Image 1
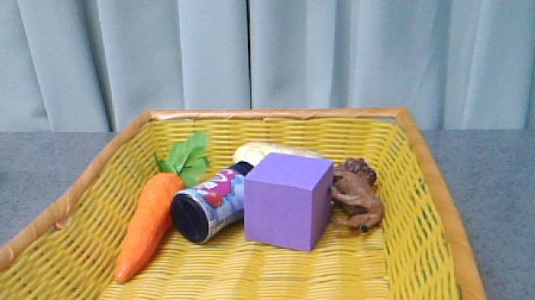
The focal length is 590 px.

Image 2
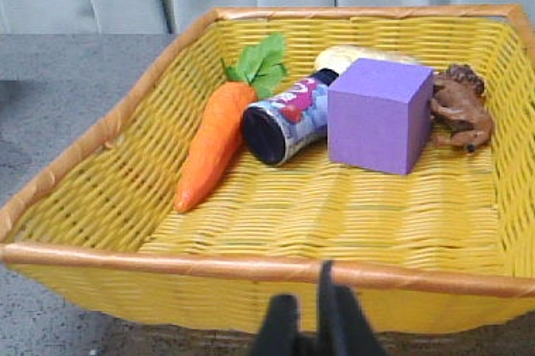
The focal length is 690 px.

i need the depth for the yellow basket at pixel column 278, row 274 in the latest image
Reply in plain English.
I'd estimate 29.4 centimetres.
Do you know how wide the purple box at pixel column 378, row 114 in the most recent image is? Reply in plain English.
7.7 centimetres or so.
